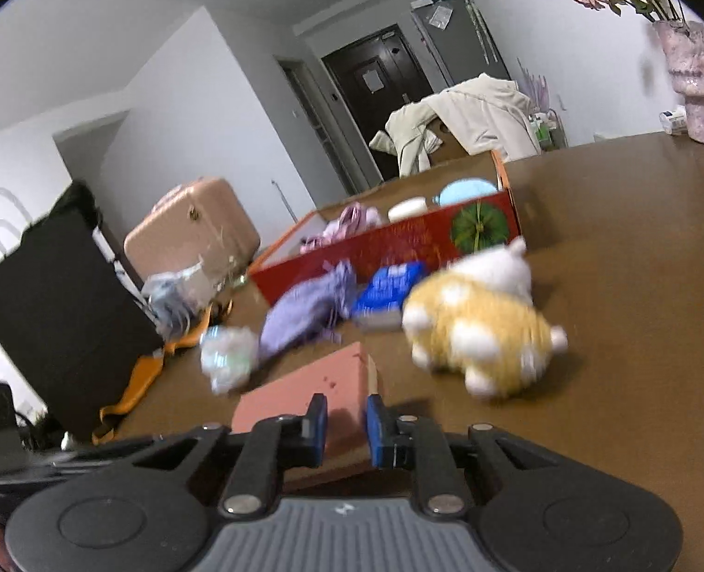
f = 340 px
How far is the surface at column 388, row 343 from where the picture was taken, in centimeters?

29.1

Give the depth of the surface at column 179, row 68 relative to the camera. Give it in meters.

2.473

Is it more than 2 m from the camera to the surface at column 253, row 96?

yes

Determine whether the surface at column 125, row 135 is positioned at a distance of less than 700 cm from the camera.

yes

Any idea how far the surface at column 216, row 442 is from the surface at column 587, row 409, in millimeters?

182

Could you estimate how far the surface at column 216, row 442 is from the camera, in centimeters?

8.0

